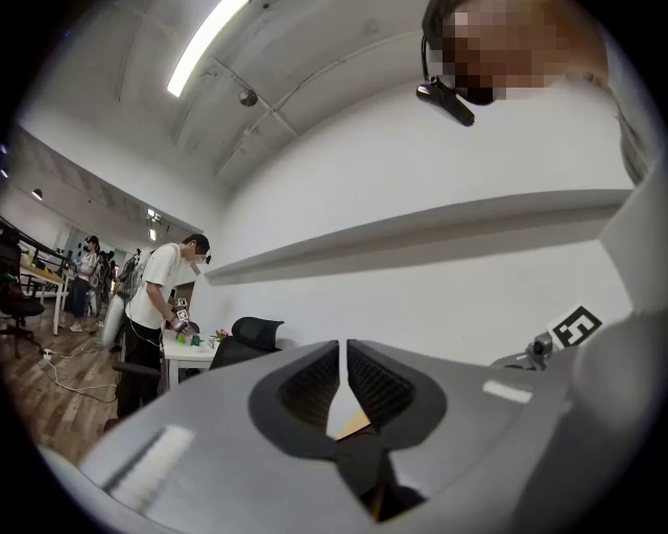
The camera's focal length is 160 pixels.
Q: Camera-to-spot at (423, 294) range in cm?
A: 56.8
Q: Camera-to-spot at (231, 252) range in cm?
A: 136.1
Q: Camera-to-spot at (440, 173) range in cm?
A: 50.5
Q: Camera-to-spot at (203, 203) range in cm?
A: 190.7
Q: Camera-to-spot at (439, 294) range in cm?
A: 53.3
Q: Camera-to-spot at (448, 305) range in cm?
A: 50.6
